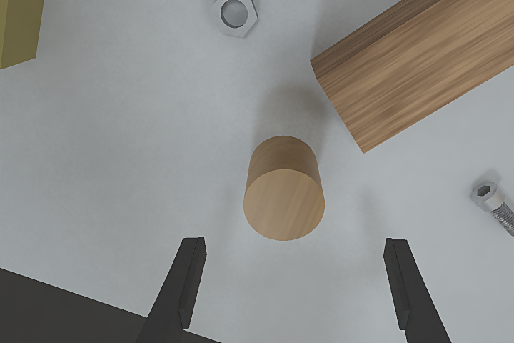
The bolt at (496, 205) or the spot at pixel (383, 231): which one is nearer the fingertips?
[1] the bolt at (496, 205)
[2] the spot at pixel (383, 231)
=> [2]
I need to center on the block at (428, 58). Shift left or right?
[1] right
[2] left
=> [1]
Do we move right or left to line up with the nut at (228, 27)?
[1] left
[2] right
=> [1]
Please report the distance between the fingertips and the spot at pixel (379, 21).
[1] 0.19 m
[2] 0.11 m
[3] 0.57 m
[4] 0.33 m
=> [2]
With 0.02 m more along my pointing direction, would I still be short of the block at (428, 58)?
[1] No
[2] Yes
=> [2]
